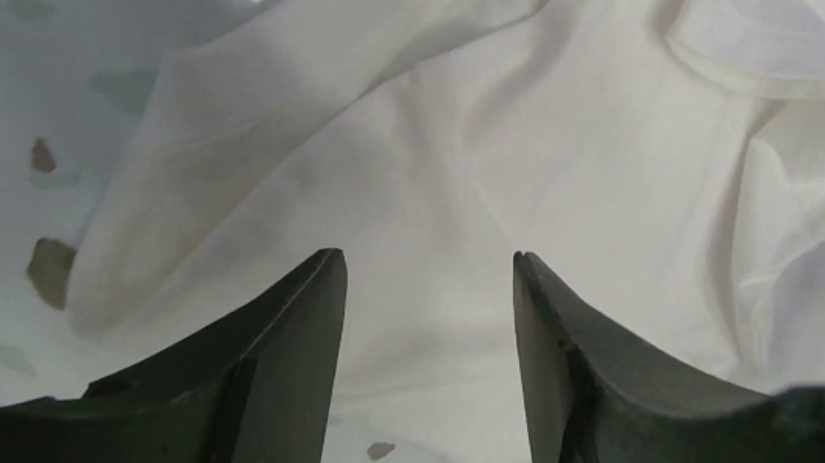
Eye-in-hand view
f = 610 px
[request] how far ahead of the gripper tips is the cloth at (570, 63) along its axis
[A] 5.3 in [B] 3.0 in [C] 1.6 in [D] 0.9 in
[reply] B
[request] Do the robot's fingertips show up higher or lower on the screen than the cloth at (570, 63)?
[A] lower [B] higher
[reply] A
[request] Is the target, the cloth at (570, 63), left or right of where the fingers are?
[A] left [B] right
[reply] B
